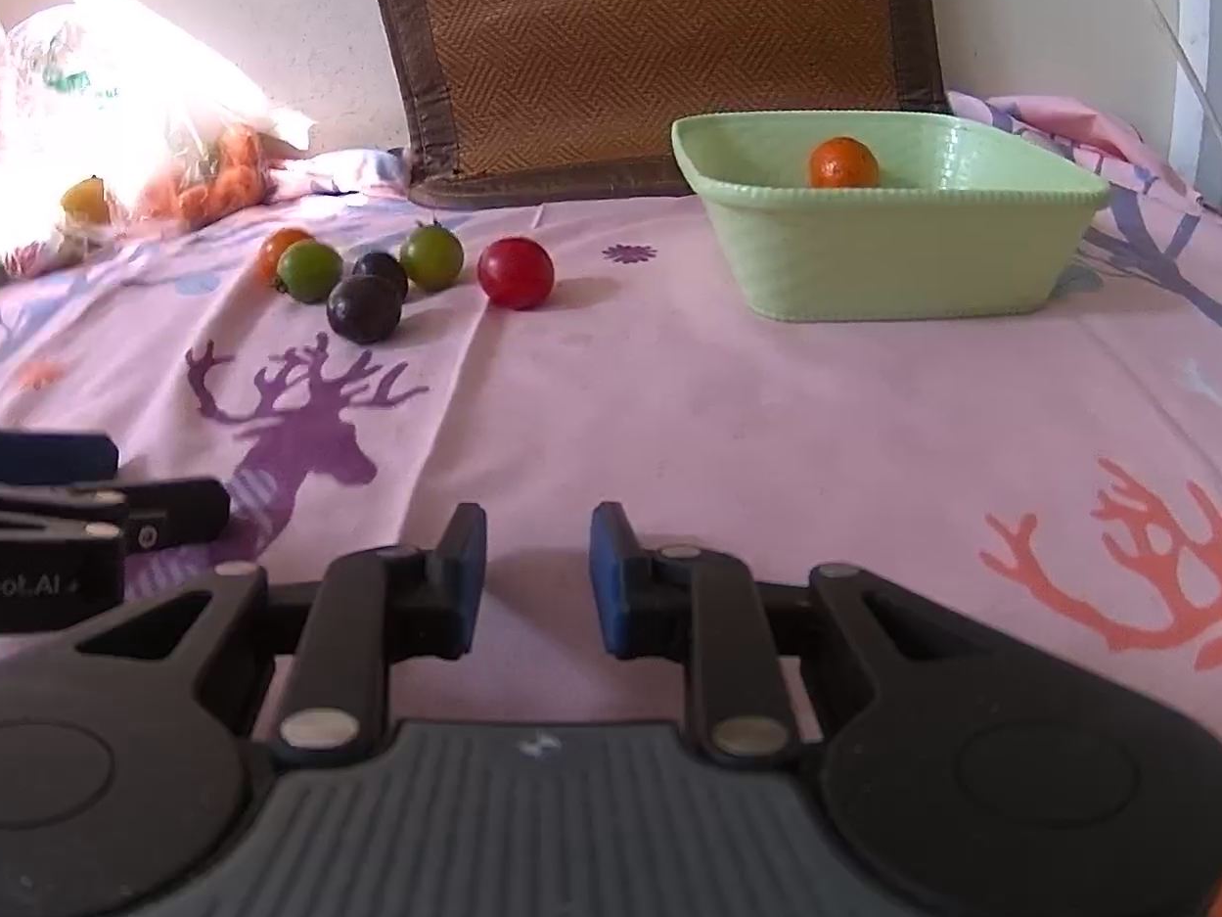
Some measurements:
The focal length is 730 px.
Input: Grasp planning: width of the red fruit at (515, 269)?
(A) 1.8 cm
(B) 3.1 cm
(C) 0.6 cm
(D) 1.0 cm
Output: (B) 3.1 cm
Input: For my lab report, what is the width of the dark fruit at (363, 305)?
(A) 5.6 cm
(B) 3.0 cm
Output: (B) 3.0 cm
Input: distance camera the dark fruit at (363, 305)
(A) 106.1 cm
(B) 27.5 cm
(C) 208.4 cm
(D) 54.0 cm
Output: (B) 27.5 cm
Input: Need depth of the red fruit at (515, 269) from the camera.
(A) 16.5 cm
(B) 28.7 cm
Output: (B) 28.7 cm
